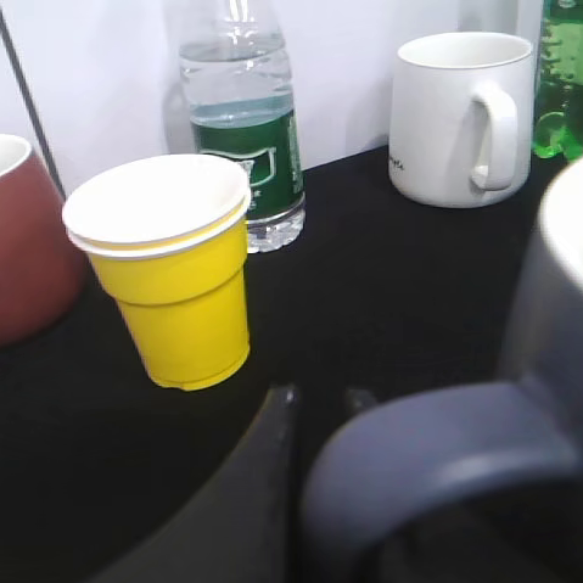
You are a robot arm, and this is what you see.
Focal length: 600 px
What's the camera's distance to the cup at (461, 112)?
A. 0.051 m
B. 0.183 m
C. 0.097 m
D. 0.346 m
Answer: D
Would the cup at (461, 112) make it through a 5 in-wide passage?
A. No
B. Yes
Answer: B
